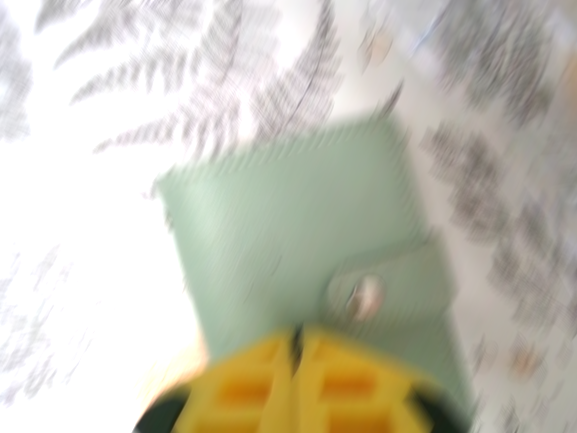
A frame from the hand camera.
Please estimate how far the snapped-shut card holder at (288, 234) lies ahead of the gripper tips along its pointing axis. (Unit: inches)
0.9 inches
